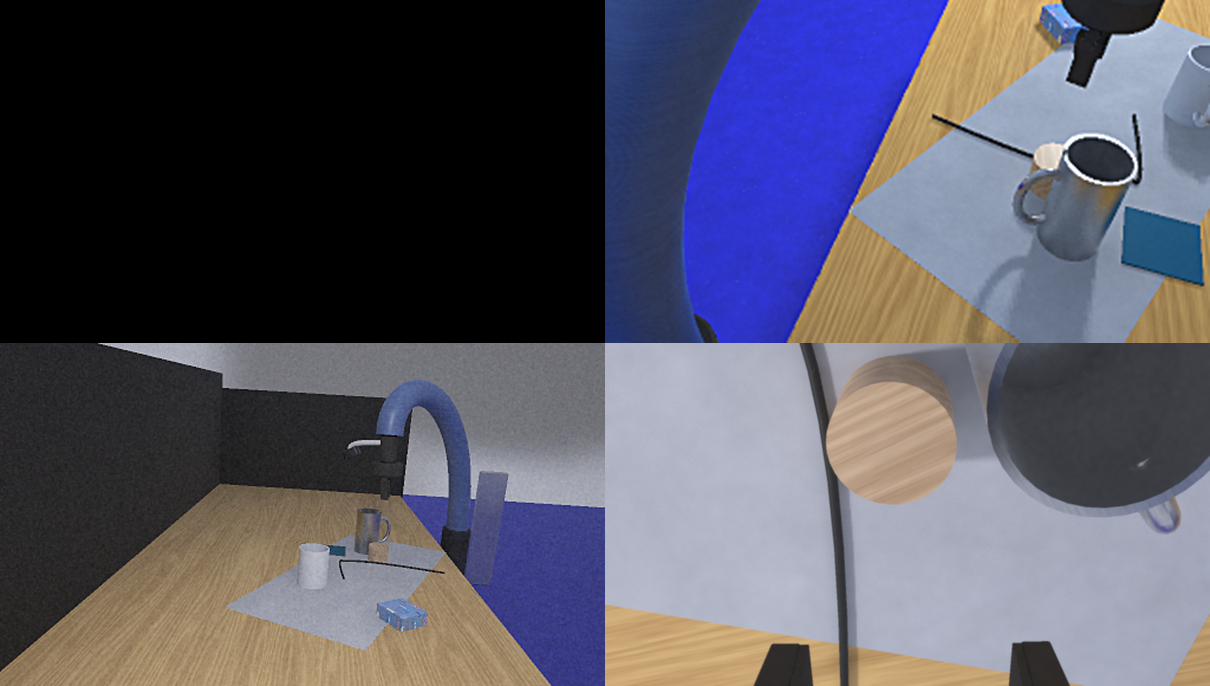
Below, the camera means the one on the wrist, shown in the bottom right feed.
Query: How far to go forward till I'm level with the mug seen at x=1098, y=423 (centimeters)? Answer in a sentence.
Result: Projected onto the approach axis, the distance from the fingertips to the mug seen at x=1098, y=423 comes to 10.7 cm.
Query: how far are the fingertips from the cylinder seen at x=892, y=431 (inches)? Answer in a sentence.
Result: The cylinder seen at x=892, y=431 is located 5.0 in from the end effector's fingertips.
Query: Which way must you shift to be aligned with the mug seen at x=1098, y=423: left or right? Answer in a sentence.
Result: Measured against the claw, the mug seen at x=1098, y=423 lies right.
